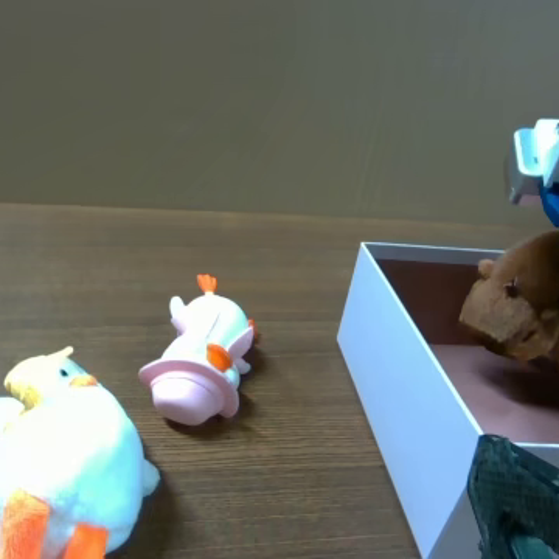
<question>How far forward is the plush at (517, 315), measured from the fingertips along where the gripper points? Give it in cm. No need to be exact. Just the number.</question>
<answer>22</answer>
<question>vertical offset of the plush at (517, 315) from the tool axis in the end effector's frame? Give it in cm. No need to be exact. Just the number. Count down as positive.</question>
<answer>9</answer>
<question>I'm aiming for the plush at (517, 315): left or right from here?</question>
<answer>right</answer>
